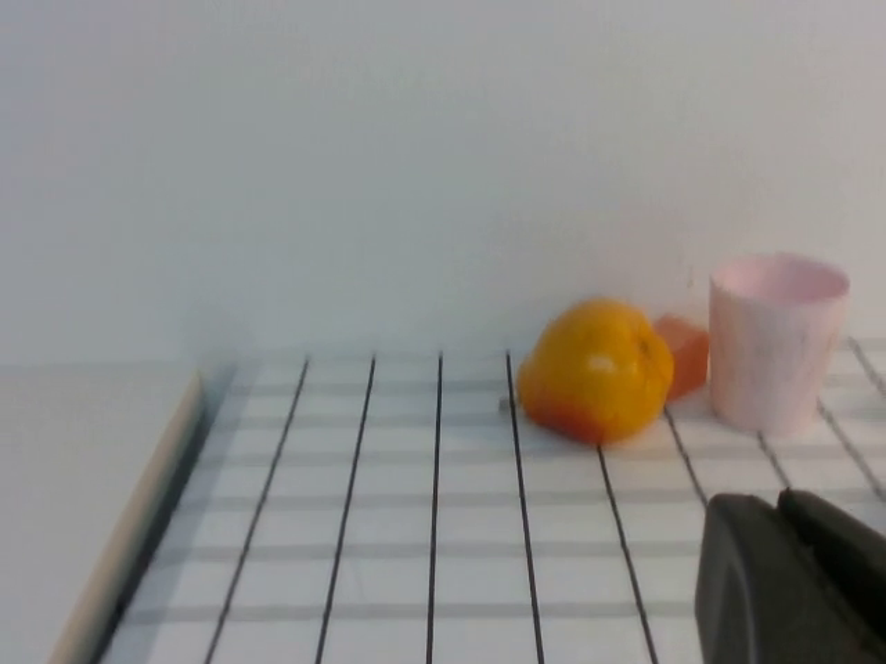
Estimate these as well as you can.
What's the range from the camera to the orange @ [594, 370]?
I'd say 47.5 cm.
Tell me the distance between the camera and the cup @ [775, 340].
Roughly 48.2 cm.
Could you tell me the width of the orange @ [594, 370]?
Around 8.2 cm across.
